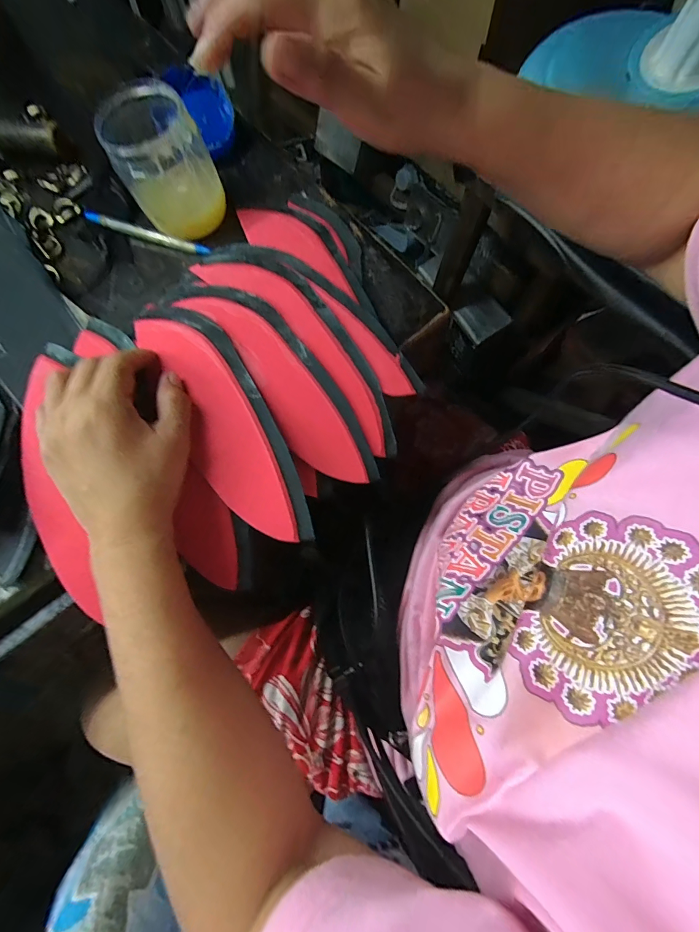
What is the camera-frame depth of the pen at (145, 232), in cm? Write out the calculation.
Edges: (83, 215), (208, 254)
True size across the line of sight ≈ 12.4 cm
Size in the image = √((208 − 83)² + (254 − 215)²) = 131 px
Focal length ≈ 380 px
Distance = focal length × true size / size in the image = 380 × 12.4 / 131 = 36.0 cm
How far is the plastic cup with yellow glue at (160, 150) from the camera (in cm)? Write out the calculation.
Edges: (121, 88), (208, 236)
True size across the line of sight ≈ 14.6 cm
Size in the image = √((208 − 121)² + (236 − 88)²) = 172 px
Distance = focal length × true size / size in the image = 380 × 14.6 / 172 = 32.3 cm
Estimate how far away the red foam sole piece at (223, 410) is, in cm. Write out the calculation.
Edges: (168, 309), (285, 542)
True size across the line of sight ≈ 19.2 cm
Size in the image = √((285 − 168)² + (542 − 309)²) = 261 px
Distance = focal length × true size / size in the image = 380 × 19.2 / 261 = 28.0 cm
